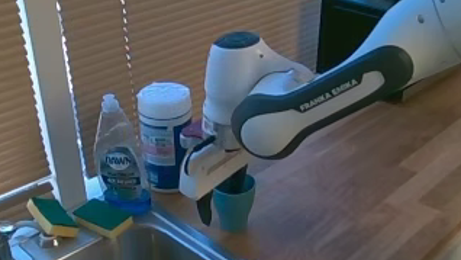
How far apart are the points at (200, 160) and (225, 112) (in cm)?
8.5
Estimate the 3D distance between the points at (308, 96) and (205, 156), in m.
0.229
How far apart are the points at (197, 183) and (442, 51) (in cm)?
41.6
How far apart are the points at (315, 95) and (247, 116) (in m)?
0.099
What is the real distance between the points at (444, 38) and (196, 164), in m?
0.406
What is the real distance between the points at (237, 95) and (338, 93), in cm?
18.6
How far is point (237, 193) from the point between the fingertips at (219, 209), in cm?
4.4
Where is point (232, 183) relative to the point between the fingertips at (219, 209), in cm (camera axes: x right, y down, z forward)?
2.4, -4.8, 0.4
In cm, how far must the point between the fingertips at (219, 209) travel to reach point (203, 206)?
7.1
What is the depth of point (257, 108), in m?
0.792
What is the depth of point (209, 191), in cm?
99.6
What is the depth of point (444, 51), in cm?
71.7
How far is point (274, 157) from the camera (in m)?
0.819
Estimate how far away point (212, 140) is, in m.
0.940
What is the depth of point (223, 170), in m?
0.990
